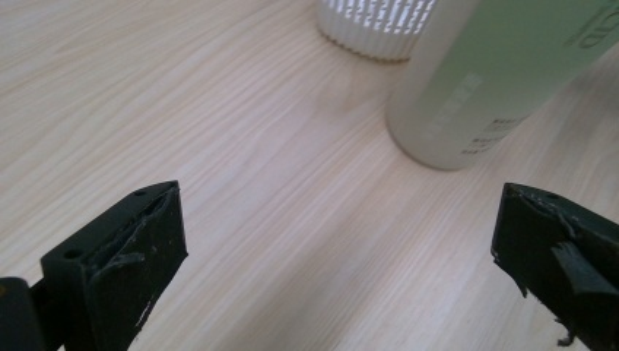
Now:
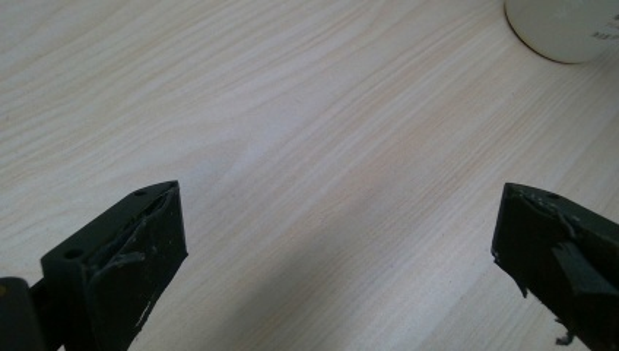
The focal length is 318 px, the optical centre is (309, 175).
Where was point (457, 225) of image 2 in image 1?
out of view
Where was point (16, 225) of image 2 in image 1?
out of view
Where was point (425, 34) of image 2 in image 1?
[304, 163]
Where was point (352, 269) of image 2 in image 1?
out of view
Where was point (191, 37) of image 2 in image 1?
[52, 213]
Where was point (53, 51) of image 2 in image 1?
out of view
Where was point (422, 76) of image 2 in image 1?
[300, 214]
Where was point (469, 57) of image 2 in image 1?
[350, 182]
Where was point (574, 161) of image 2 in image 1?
[464, 285]
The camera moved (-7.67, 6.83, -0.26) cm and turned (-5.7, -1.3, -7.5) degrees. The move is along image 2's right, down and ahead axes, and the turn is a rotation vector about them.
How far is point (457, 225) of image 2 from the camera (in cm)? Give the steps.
In image 1: out of view, so can't triangulate
Estimated depth ≈ 17.2 cm
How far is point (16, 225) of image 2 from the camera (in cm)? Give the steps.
In image 1: out of view, so can't triangulate
Estimated depth ≈ 14.3 cm
